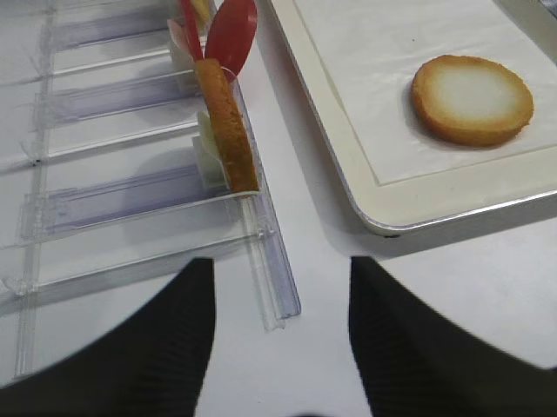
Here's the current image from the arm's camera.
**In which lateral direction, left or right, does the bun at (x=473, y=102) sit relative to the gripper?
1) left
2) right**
2) right

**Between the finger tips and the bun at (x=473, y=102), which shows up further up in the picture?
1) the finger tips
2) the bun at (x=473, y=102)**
2) the bun at (x=473, y=102)

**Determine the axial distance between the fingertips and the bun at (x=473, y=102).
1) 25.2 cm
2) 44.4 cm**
1) 25.2 cm

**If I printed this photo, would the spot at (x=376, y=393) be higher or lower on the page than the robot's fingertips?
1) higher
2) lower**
2) lower

